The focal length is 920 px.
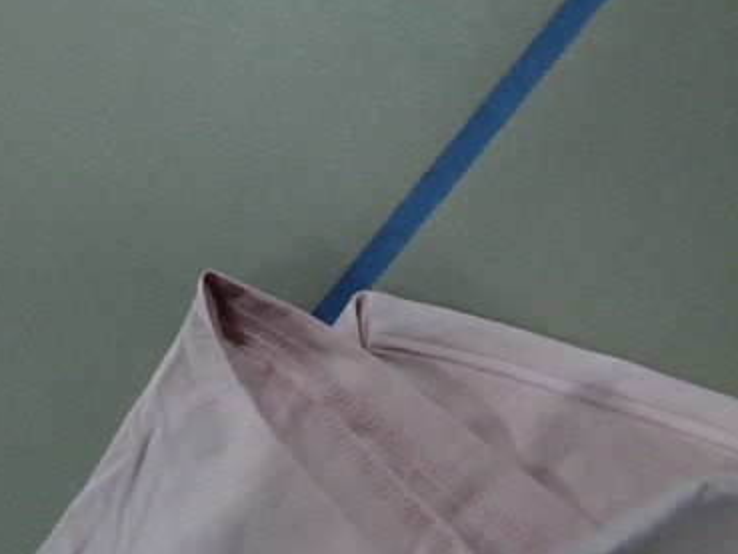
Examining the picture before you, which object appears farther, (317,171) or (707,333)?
(317,171)

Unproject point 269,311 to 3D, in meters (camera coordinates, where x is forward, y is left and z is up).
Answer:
(0.294, 0.032, -0.011)

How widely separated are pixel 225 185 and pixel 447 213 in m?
0.07

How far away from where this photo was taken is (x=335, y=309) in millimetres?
291

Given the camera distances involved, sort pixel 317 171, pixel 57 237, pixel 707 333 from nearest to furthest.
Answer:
pixel 707 333 → pixel 317 171 → pixel 57 237

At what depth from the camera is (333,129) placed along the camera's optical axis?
291mm

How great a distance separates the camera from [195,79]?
0.998ft

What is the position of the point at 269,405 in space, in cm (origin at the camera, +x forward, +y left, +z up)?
(29.3, 3.2, -4.1)

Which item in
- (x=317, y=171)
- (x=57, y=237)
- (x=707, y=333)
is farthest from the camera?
(x=57, y=237)

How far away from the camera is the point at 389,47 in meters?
0.29

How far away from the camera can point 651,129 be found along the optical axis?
0.28 metres

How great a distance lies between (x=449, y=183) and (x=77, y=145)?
0.13m

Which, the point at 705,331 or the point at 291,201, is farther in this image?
the point at 291,201

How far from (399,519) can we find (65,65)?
192mm

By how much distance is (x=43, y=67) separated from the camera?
32.2cm

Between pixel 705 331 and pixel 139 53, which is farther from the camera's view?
pixel 139 53

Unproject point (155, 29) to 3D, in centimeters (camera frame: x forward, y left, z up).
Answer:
(31.0, 7.3, 8.5)

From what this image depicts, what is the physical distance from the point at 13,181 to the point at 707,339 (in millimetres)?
234

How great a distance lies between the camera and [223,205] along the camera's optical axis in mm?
299

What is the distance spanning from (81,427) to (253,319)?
72 mm

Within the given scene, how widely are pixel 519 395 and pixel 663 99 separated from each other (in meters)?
0.10

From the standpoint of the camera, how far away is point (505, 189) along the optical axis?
0.919ft

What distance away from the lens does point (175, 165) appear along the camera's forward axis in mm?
304
